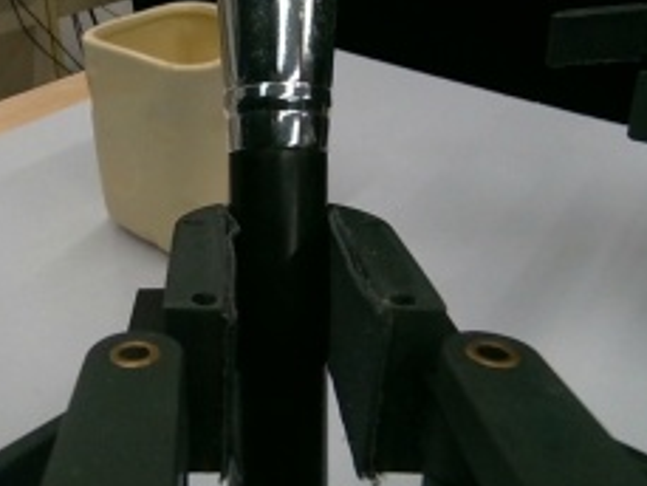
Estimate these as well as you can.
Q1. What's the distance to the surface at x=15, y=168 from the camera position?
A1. 0.377m

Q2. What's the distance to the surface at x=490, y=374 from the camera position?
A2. 0.066m

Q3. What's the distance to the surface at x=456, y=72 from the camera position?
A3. 0.997m

